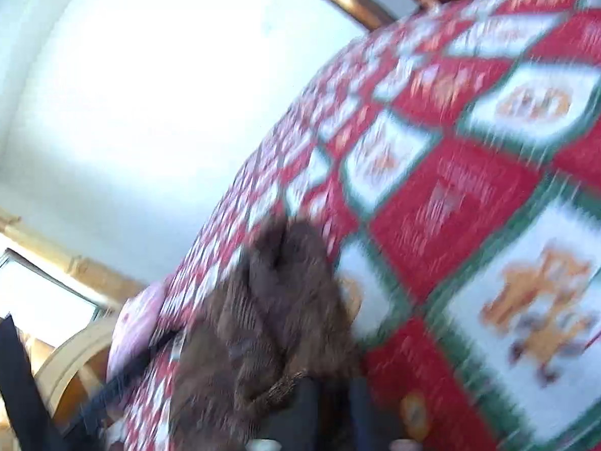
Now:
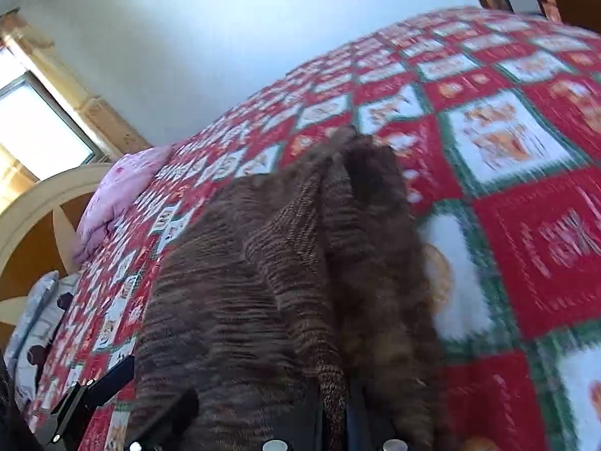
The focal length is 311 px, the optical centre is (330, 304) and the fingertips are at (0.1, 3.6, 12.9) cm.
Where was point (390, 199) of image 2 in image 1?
[307, 253]
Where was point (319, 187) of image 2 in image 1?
[247, 269]
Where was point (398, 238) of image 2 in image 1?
[311, 281]
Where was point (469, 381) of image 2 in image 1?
[384, 358]
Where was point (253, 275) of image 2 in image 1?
[225, 352]
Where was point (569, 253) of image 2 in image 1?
[439, 220]
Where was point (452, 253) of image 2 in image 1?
[358, 272]
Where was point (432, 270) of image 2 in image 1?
[348, 291]
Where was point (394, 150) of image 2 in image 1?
[313, 213]
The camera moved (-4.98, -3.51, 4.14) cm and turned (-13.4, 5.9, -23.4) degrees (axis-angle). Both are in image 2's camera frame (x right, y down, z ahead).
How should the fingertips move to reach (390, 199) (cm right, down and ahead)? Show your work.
In image 1: (307, 253)
Lens distortion: small
Corrected for the turn = (307, 253) rotated by (13.4, -5.9, 23.4) degrees = (312, 163)
Disparity in x = 312 − 390 = -78 px
Pixels from centre = 312 − 330 = -18 px
Depth = (focal length × move right − pixels from centre × move ahead) ÷ disparity = (311 × (-4.98) − (-18) × 4.14) ÷ (-78) = (-1548.78 − (-74.52)) ÷ (-78) = -1474.26 ÷ (-78) = 18.9 cm
Right of the camera ≈ 3.9 cm
Down from the camera ≈ -6.8 cm
From the fingertips = (right, down, depth) − fingertips = (3.9, -6.8, 18.9) − (0.1, 3.6, 12.9) = (3.8, -10.4, 6.0) cm
Between the fingers? no
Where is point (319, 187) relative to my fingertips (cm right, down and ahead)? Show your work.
In image 1: (247, 269)
Lens distortion: small
Corrected for the turn = (247, 269) rotated by (13.4, -5.9, 23.4) degrees = (244, 150)
Disparity in x = 244 − 319 = -75 px
Pixels from centre = 244 − 330 = -86 px
Depth = (focal length × move right − pixels from centre × move ahead) ÷ disparity = (311 × (-4.98) − (-86) × 4.14) ÷ (-75) = (-1548.78 − (-356.04)) ÷ (-75) = -1192.74 ÷ (-75) = 15.9 cm
Right of the camera ≈ -0.5 cm
Down from the camera ≈ -6.3 cm
From the fingertips = (right, down, depth) − fingertips = (-0.5, -6.3, 15.9) − (0.1, 3.6, 12.9) = (-0.6, -9.9, 3.0) cm
Between the fingers? no
